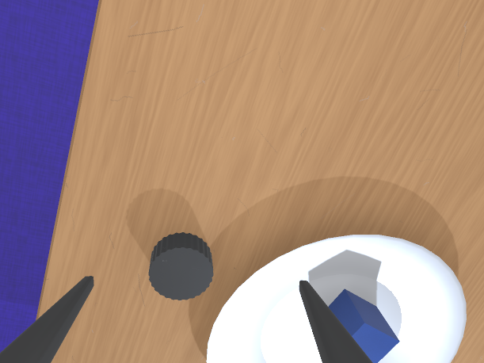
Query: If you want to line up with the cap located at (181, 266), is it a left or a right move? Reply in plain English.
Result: Relative to the end effector, the cap located at (181, 266) falls on the left.
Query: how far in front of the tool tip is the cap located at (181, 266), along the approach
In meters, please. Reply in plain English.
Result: Measured along the approach axis, the fingertips are short of the cap located at (181, 266) by 0.081 meters.
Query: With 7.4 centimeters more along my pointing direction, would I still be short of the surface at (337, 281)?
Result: Yes
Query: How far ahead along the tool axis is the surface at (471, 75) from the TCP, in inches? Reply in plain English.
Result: To be level with the surface at (471, 75), the gripper must still advance 4.2 inches.
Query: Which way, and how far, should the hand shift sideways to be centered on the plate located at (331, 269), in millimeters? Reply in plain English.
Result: The off-center distance of the plate located at (331, 269) from the gripper centerline is 96 millimeters right.
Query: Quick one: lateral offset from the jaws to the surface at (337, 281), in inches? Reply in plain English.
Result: The left-right offset of the surface at (337, 281) with respect to the end effector is 4.1 inches right.
